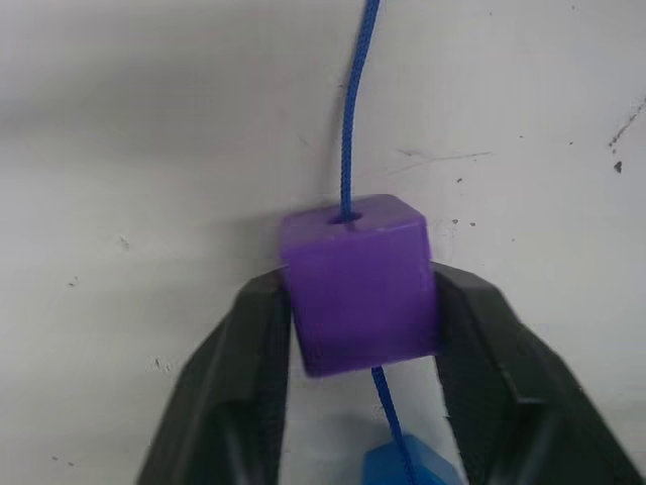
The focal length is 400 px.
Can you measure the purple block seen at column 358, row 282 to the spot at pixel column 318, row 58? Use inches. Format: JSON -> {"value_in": 2.1}
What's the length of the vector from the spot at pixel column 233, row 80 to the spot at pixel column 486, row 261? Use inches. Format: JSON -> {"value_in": 3.2}
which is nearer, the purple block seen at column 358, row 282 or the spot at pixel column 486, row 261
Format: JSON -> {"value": "purple block seen at column 358, row 282"}
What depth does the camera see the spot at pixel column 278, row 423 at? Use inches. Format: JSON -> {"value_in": 3.0}
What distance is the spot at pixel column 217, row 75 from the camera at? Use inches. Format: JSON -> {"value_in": 3.7}
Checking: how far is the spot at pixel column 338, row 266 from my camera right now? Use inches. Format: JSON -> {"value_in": 3.1}
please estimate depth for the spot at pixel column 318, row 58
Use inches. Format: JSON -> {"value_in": 3.7}
